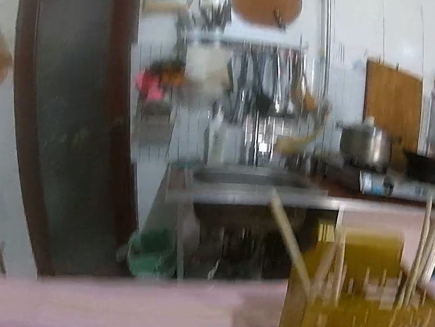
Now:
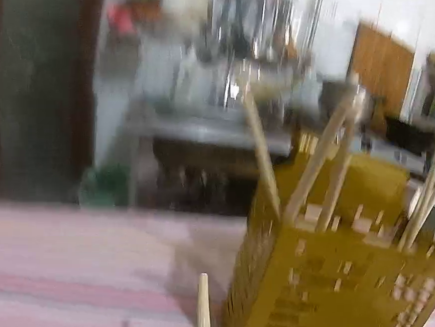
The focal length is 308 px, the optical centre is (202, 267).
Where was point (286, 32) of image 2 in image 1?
[302, 83]
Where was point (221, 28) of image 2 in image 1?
[243, 88]
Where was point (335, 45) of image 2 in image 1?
[349, 88]
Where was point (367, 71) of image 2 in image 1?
[381, 107]
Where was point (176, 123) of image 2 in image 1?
[213, 188]
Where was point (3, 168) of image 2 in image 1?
[50, 231]
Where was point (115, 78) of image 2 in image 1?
[150, 142]
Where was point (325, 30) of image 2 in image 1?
[337, 74]
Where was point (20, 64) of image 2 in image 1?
[58, 133]
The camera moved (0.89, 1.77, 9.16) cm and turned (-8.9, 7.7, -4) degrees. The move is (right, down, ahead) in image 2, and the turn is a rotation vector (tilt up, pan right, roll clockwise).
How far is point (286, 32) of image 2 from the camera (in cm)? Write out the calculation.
Match in image 1: (302, 83)
Lens distortion: too large to triangulate
Depth by eye ≈ 105.1 cm
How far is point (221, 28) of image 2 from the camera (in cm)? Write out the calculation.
Match in image 1: (243, 88)
Lens distortion: too large to triangulate
Depth by eye ≈ 98.4 cm
